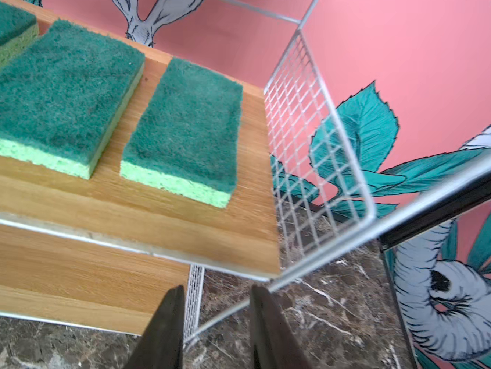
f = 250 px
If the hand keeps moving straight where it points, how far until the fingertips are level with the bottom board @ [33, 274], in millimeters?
153
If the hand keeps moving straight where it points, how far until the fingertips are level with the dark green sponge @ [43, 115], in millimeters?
74
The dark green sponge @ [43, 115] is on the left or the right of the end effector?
left
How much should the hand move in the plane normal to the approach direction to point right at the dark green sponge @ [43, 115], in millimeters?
left: 95, up: 45
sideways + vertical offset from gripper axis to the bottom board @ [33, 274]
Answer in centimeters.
left: 22.2, down: 16.8
